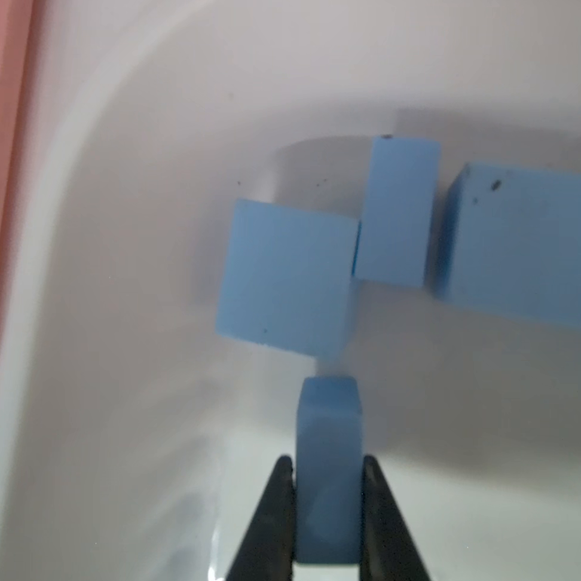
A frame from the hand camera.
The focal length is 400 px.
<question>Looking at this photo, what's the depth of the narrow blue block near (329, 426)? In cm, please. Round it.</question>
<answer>9 centimetres</answer>
